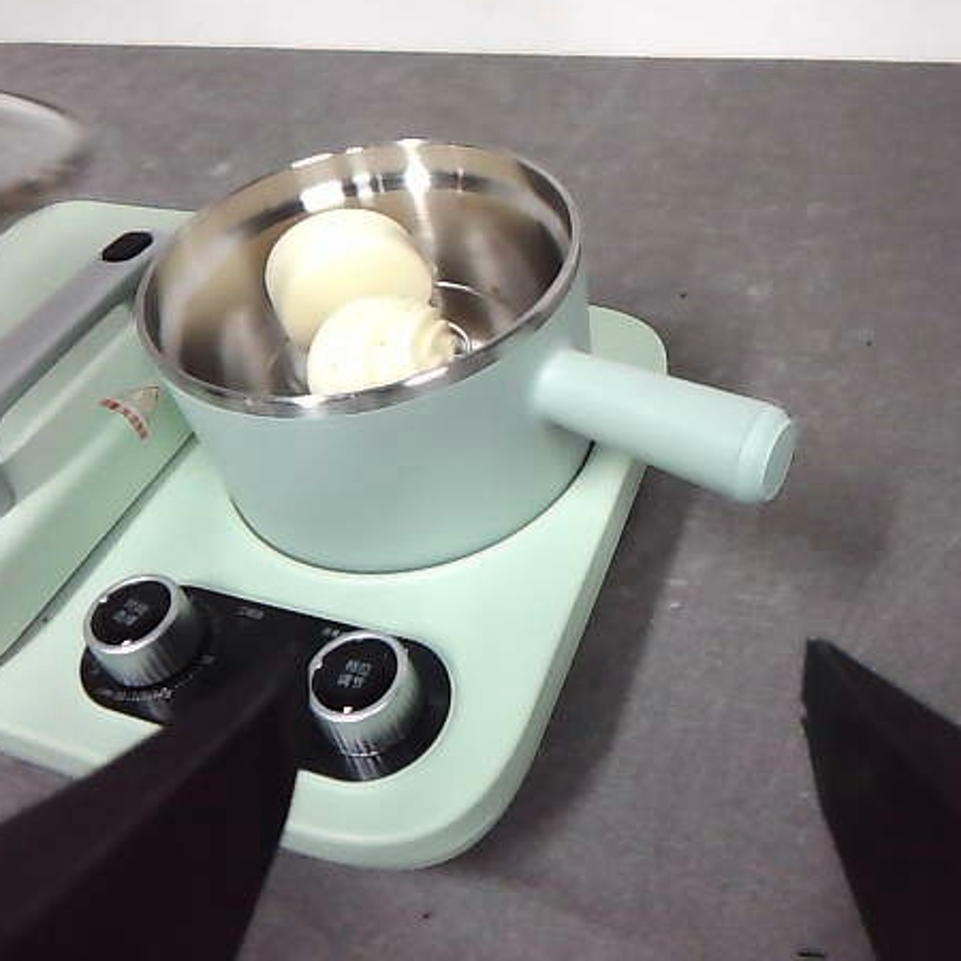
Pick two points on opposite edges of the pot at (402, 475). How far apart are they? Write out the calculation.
Physical span ≈ 16.0 cm
Edge pixels: (420, 142), (496, 539)
Apparent span = √((496 - 420)² + (539 - 142)²) = 404 px
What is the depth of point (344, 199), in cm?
39.6
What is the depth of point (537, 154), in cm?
66.3
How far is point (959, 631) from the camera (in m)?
0.365
